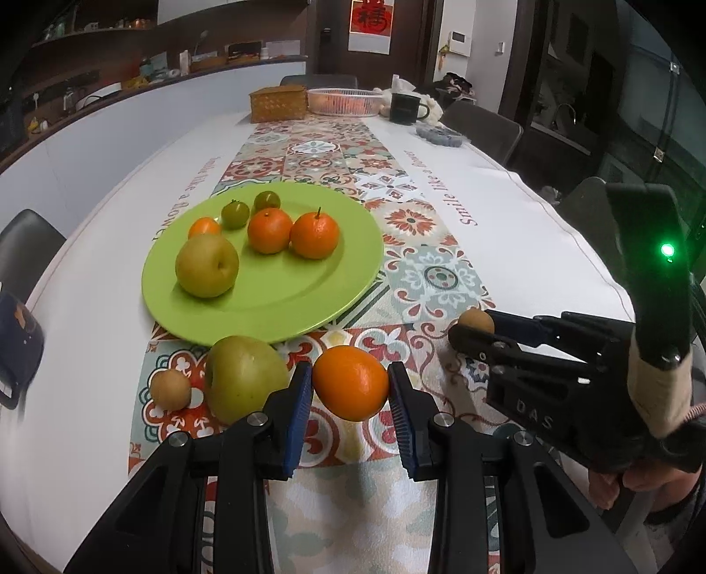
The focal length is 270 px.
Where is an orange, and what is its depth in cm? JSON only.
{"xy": [351, 382], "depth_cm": 10.3}
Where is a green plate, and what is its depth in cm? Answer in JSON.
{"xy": [282, 304], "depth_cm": 18.7}
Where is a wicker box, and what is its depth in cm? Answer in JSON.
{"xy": [278, 104], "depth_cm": 59.9}
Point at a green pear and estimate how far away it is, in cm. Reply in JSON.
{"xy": [242, 382], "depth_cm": 11.5}
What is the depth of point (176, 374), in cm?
13.5
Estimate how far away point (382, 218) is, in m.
0.291
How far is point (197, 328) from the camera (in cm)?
16.0
